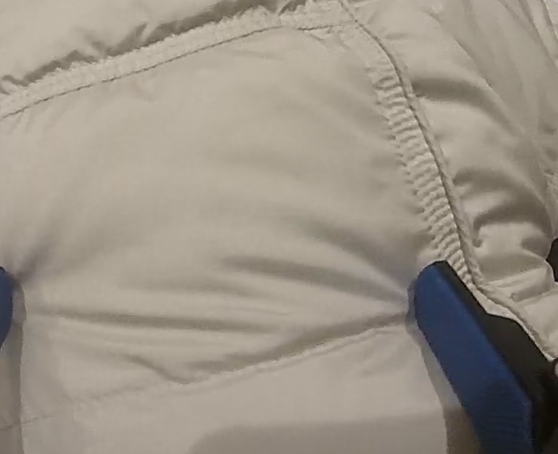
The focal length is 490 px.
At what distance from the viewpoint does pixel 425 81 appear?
0.128 metres

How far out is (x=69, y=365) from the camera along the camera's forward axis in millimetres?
106

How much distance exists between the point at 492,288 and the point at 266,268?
0.061m

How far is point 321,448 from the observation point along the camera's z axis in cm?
9.9

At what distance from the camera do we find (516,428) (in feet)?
0.245

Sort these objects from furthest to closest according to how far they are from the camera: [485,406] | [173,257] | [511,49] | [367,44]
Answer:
[511,49], [367,44], [173,257], [485,406]

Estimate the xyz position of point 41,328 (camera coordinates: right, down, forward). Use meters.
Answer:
(-0.057, 0.027, 0.109)

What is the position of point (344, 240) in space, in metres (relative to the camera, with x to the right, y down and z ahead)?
(0.015, 0.003, 0.112)

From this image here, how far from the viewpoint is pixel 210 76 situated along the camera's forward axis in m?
0.119

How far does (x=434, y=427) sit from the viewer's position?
0.331 feet

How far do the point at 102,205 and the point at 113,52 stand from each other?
1.73 inches

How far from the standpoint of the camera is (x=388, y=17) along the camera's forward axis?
0.135 m

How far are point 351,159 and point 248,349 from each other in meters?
0.050

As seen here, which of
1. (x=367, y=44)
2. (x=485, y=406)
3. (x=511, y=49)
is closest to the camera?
(x=485, y=406)

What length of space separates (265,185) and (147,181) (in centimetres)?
2.7

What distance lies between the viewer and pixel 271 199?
0.111m

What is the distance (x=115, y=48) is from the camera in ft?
0.395

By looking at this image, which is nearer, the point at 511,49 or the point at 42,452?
the point at 42,452

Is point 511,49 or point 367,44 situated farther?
point 511,49

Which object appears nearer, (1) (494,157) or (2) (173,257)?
(2) (173,257)

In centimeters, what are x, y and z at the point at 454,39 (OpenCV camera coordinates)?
(5.6, -5.6, 13.8)

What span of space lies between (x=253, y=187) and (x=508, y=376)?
0.068 m
